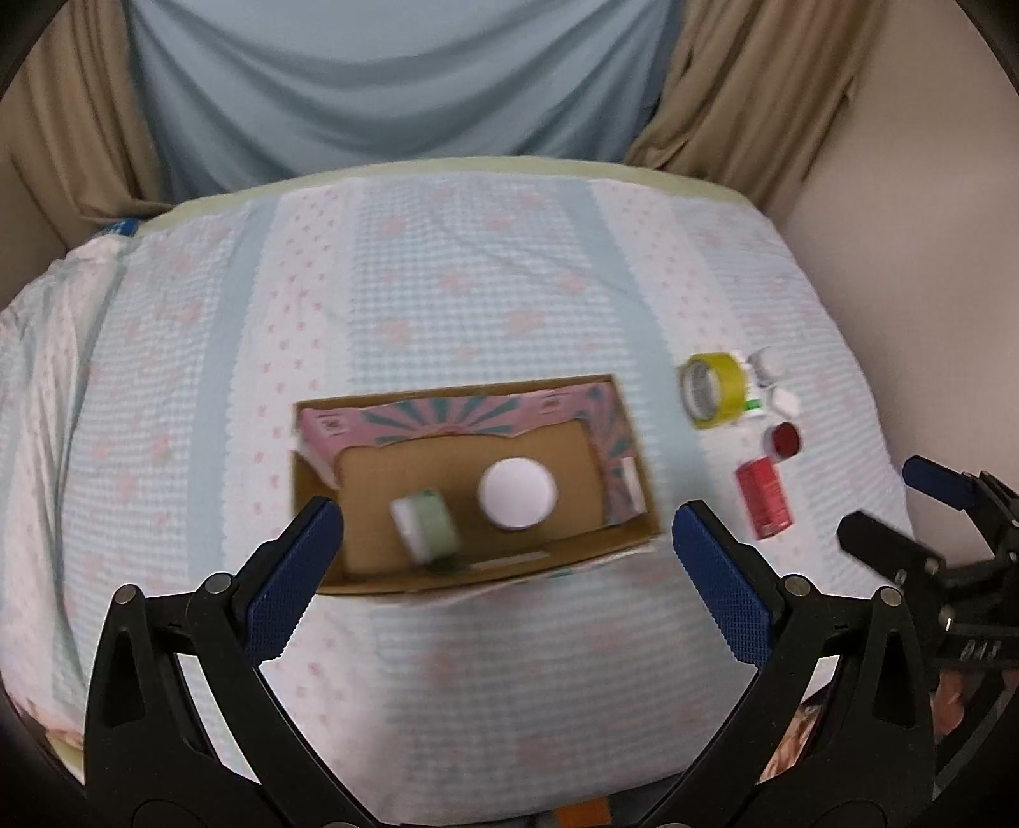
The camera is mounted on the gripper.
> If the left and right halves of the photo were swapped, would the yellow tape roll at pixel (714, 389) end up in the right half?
no
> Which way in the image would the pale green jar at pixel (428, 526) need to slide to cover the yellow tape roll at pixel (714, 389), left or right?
right
